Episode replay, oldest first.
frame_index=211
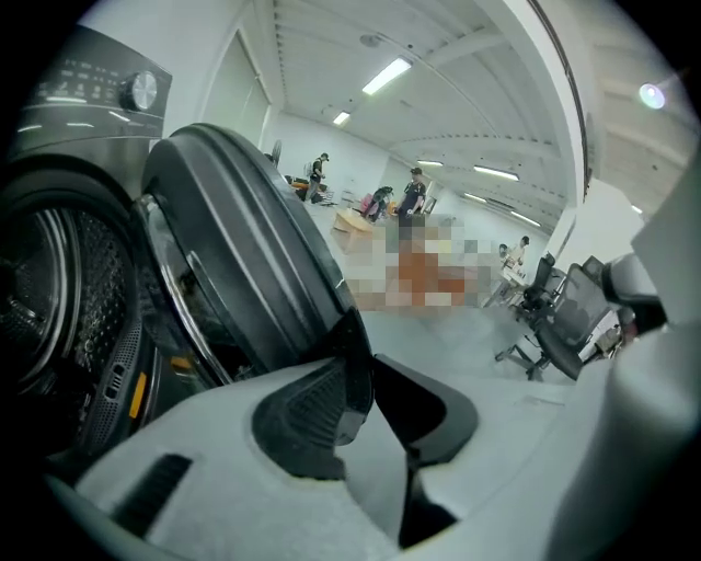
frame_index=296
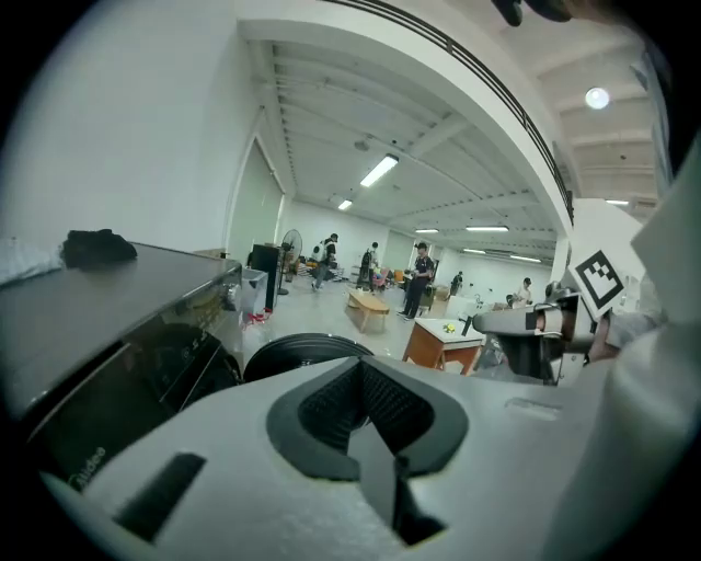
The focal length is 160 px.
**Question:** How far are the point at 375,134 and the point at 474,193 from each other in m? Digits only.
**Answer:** 2.18

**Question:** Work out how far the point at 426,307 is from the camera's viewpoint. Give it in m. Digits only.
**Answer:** 4.68

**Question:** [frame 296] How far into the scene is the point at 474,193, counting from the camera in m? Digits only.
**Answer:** 2.57

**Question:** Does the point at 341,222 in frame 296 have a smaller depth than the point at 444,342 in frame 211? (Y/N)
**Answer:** N

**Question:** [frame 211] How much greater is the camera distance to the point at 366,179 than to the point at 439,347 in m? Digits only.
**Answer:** 4.48

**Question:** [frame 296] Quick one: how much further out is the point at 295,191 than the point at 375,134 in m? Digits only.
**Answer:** 3.20

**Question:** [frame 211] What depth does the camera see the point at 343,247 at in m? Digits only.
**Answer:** 2.67

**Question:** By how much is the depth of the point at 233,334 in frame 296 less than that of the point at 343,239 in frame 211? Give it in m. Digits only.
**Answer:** 2.59

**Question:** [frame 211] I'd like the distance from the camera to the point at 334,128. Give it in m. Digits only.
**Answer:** 4.26

